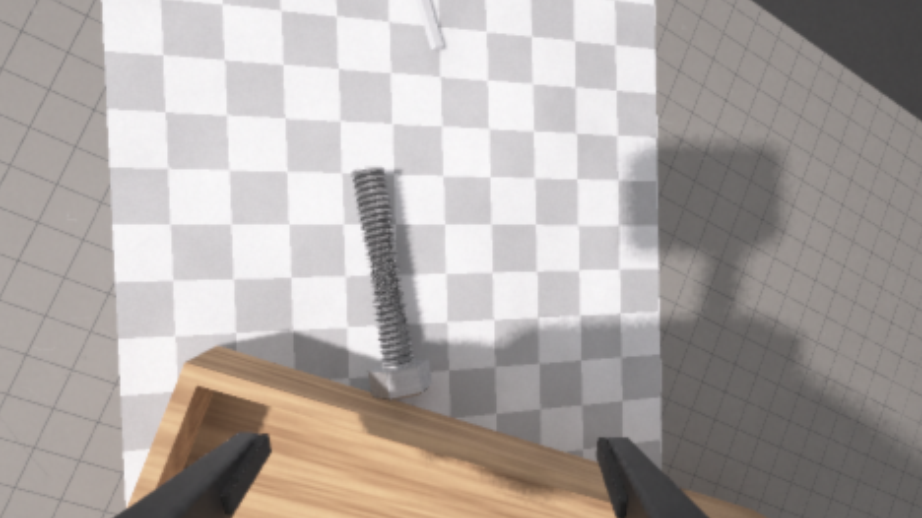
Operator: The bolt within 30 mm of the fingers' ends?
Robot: No
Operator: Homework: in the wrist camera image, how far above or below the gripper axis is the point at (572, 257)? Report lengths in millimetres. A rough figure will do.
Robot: Up by 10 mm
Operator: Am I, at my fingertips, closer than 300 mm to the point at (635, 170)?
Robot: Yes
